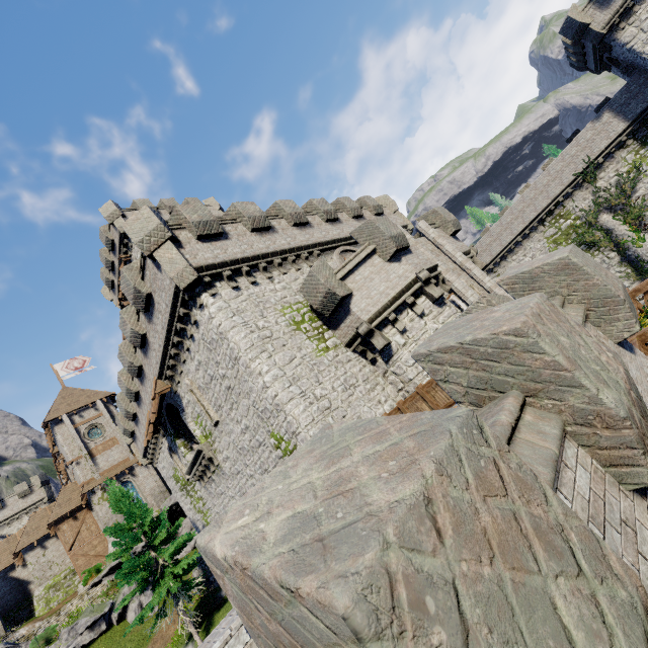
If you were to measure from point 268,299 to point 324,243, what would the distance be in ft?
20.9

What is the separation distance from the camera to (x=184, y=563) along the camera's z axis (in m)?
17.8

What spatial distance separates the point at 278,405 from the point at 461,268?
1209cm

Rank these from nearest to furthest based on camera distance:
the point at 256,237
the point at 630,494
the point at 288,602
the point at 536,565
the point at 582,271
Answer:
the point at 288,602
the point at 536,565
the point at 630,494
the point at 582,271
the point at 256,237

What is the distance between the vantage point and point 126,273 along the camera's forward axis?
14773 mm

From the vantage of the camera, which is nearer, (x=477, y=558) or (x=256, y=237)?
(x=477, y=558)

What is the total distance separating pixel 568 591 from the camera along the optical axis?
4.76ft

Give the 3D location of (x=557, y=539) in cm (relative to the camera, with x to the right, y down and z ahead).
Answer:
(117, 108, 162)

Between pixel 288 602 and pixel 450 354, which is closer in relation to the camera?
pixel 288 602

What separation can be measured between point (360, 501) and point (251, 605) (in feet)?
2.56

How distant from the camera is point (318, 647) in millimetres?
1254

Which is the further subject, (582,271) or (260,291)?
(260,291)

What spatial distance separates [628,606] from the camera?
154 centimetres

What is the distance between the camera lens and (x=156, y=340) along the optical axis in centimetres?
1623

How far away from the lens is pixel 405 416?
2273mm

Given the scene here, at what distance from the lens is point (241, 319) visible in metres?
12.9

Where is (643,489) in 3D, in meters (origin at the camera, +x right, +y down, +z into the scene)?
(3.16, 1.64, 3.20)

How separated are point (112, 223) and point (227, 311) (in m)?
22.3

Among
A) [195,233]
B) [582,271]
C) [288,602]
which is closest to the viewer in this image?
[288,602]

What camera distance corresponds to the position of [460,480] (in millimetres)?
1591

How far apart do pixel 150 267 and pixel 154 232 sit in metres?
1.80

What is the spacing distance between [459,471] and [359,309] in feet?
40.1

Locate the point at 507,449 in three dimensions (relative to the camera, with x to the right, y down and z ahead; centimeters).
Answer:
(107, 73, 189)
